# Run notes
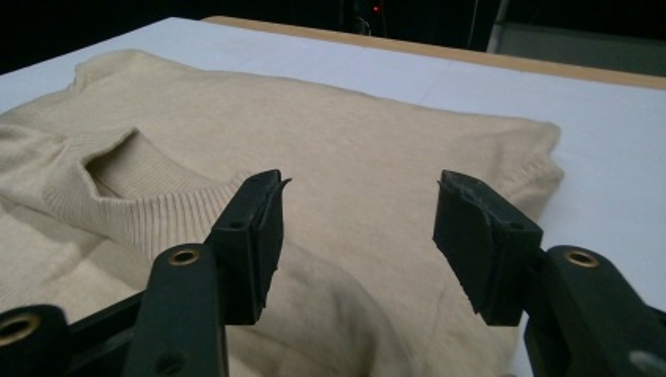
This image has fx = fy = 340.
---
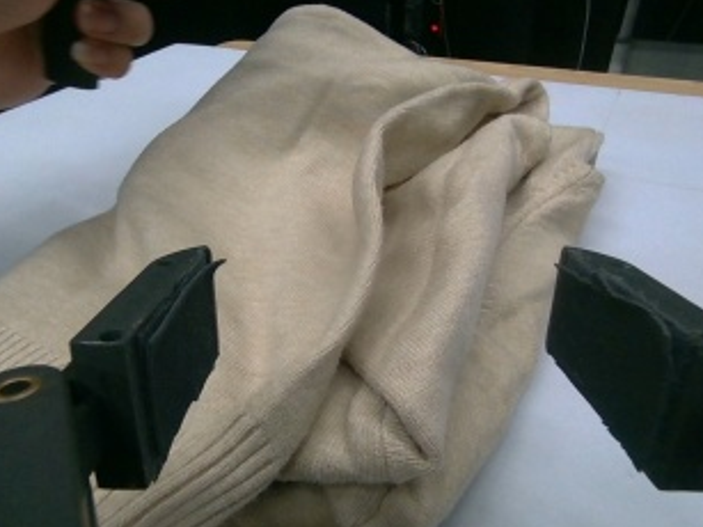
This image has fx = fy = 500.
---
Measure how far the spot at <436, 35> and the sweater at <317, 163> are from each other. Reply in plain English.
I get 77.1 in.
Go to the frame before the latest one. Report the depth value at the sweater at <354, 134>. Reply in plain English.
Maybe 10.2 in.
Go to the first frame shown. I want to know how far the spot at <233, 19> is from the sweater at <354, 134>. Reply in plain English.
My estimate is 21.6 in.
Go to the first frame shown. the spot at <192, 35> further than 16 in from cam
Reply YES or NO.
YES
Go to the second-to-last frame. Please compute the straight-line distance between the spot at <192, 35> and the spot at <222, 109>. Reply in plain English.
Roughly 12.7 in.
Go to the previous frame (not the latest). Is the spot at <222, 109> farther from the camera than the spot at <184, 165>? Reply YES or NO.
YES
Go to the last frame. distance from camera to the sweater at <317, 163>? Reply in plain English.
Close to 9.9 in.
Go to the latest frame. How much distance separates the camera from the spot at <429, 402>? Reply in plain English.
Somewhere near 5.1 in.
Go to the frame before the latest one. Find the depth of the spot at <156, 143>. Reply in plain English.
About 10.7 in from the camera.
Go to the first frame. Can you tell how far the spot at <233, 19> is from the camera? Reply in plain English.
Maybe 26.5 in.
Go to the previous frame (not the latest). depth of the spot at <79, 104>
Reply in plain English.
Looks like 12.8 in.
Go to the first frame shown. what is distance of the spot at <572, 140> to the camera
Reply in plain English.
I'd estimate 11.1 in.
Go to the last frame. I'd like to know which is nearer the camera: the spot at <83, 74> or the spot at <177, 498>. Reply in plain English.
The spot at <177, 498> sits closer.
